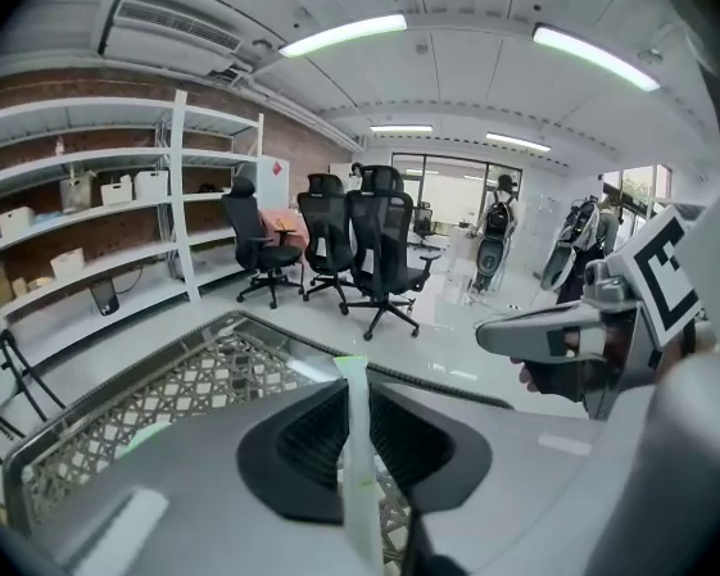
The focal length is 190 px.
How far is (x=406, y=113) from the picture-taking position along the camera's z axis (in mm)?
2716

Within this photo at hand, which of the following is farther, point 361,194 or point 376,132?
point 376,132

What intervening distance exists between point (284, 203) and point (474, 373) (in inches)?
116.35

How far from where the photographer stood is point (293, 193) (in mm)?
3452

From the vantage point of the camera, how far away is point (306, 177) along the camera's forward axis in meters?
3.654

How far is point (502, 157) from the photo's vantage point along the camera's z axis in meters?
3.631

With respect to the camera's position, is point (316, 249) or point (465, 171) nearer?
point (316, 249)

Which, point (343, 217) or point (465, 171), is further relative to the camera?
point (465, 171)

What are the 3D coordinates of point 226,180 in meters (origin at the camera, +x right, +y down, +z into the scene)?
(-1.813, -1.471, 2.110)

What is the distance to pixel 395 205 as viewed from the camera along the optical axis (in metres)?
1.031

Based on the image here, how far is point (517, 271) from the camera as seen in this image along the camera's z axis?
385.3 centimetres

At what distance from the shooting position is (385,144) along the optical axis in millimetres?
4591

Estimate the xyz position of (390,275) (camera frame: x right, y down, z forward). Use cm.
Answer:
(20.4, -8.5, 126.8)

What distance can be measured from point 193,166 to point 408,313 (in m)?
2.986

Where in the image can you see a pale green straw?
(358, 476)

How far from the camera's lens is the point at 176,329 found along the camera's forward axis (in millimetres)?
1212

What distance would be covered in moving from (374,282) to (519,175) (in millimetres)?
5354

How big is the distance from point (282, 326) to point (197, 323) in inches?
30.06
